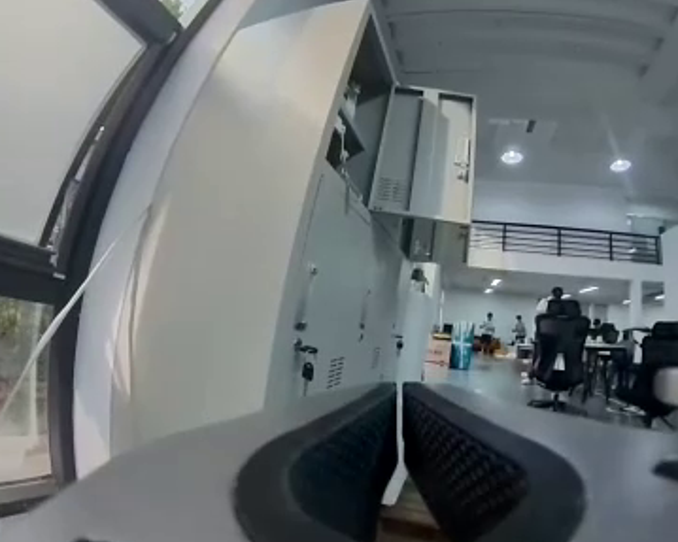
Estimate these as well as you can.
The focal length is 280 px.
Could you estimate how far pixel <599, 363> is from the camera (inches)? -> 102.4 in or so.
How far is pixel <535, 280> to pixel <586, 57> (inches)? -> Somewhere around 176.0 in.
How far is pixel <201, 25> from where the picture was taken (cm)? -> 78.0 cm or so.
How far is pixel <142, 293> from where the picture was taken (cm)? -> About 55.1 cm.
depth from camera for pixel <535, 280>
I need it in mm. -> Somewhere near 4636 mm.
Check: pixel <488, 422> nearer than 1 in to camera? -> no
